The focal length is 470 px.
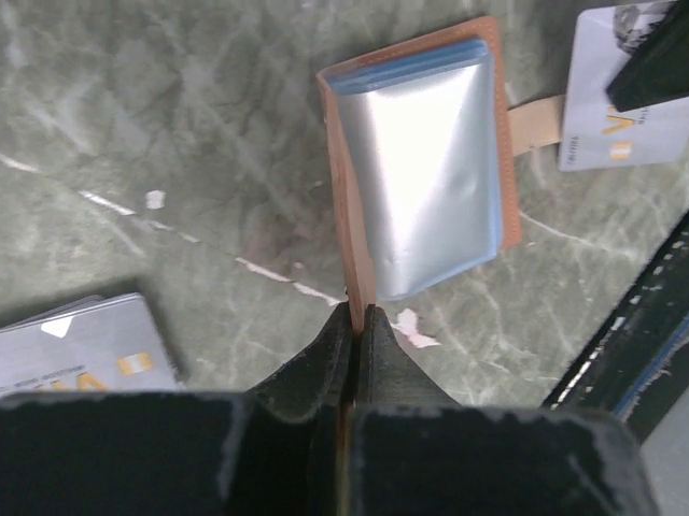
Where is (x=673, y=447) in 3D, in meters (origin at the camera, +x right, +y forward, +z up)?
(0.274, 0.361, -0.159)

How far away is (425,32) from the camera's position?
178 mm

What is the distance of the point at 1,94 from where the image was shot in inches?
5.91

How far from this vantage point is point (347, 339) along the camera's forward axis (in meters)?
0.110

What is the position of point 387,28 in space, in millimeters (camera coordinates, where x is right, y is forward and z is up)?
(16, 173, 86)

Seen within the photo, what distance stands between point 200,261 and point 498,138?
0.445ft

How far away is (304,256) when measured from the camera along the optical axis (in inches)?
7.90

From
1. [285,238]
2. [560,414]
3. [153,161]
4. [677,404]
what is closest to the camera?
[560,414]

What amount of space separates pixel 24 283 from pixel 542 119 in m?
0.218

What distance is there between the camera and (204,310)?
19.7 cm

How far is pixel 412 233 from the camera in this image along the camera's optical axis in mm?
186

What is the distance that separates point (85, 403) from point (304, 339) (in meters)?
0.184

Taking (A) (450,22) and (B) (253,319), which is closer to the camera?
(A) (450,22)

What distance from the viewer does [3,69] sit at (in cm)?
14.8

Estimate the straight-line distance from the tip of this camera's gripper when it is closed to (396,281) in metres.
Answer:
0.050

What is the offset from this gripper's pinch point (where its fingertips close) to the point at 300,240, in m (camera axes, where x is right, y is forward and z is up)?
(-0.024, 0.048, 0.026)

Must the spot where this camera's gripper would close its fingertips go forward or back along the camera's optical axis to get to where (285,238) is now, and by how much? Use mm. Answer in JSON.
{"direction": "forward", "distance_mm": 46}

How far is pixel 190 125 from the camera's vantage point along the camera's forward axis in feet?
0.551

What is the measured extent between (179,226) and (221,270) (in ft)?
0.079

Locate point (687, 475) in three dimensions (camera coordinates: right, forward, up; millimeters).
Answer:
(310, 390, -197)

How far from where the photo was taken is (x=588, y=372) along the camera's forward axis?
0.291 metres

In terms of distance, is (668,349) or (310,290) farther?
(668,349)

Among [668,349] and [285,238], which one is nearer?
[285,238]

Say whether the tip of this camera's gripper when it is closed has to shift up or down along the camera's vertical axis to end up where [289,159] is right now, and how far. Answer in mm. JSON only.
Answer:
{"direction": "up", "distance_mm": 56}

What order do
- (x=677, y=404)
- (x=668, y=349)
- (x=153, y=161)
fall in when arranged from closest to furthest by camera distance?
(x=153, y=161), (x=668, y=349), (x=677, y=404)

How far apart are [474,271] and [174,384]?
5.76 inches

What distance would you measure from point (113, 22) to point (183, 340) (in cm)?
11.9
